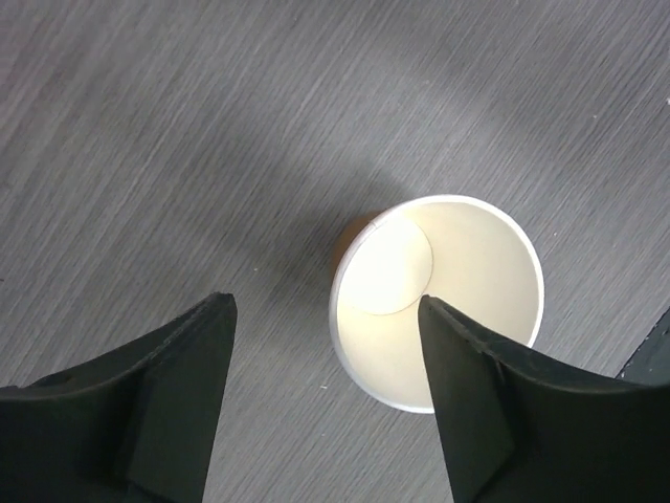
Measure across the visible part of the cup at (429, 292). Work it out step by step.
True size: about 8.5 cm
Edge pixels: (337, 354), (522, 230)
Apparent size = sqrt((522 - 337)^2 + (354 - 230)^2) = 223 px
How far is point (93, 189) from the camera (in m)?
0.218
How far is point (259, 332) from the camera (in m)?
0.245
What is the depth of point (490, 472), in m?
0.085
